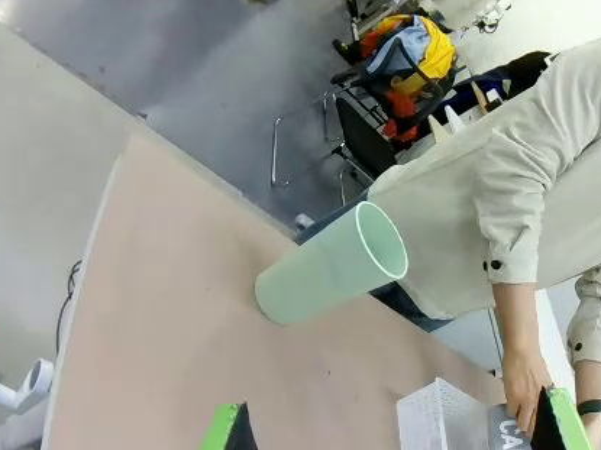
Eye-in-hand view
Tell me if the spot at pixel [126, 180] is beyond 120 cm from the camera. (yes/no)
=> No.
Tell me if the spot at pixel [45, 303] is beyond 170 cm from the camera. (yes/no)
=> No.
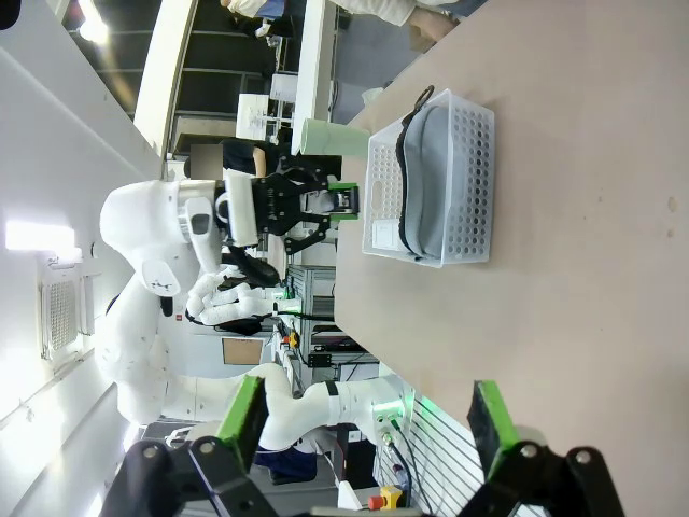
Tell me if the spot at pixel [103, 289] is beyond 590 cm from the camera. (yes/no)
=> No.
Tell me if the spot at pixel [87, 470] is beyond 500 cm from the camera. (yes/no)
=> No.
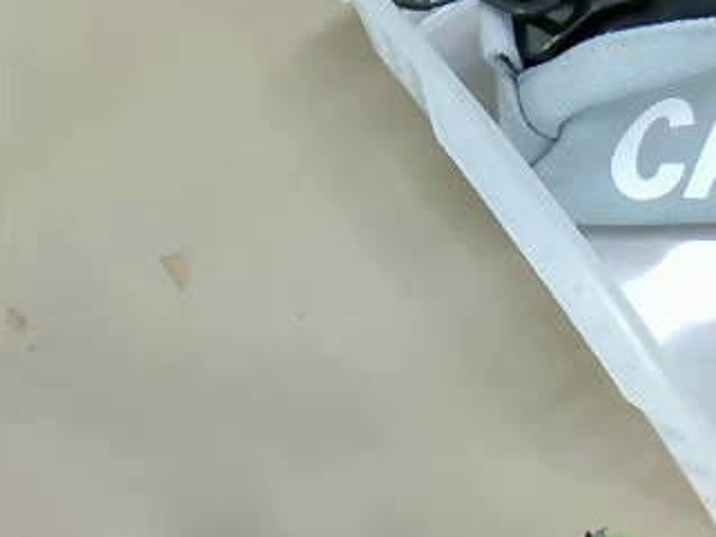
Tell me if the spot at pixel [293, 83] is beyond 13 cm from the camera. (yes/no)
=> Yes.
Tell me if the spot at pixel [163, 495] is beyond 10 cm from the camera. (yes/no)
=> Yes.
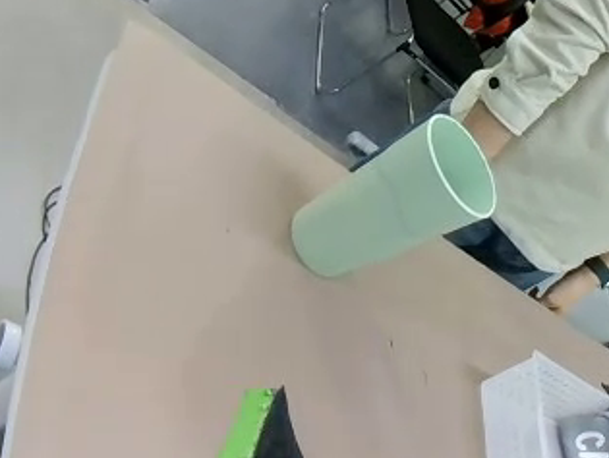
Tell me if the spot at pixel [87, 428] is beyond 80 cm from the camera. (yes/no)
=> No.
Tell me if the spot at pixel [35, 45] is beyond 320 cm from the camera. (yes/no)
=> No.
